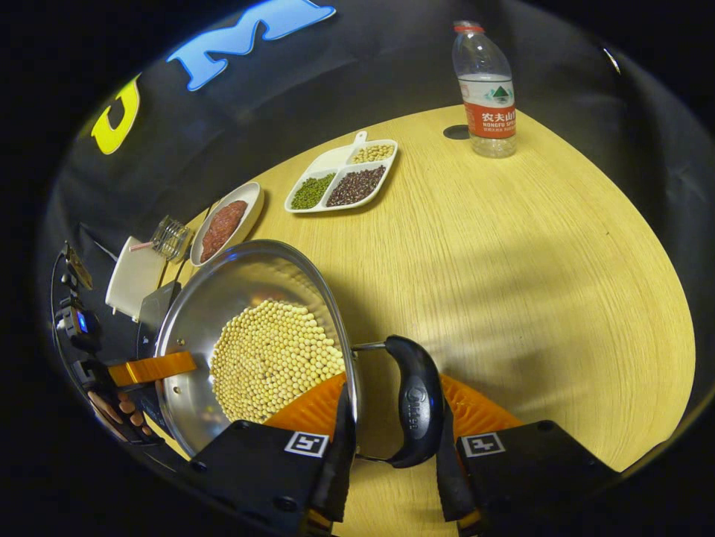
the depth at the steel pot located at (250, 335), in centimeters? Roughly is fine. 24
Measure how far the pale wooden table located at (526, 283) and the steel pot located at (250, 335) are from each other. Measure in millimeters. 275
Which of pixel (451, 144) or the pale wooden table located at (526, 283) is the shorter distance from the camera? pale wooden table located at (526, 283)
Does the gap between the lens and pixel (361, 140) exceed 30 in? nope
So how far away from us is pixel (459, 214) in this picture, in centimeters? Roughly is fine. 22
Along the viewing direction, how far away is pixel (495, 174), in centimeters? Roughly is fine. 22
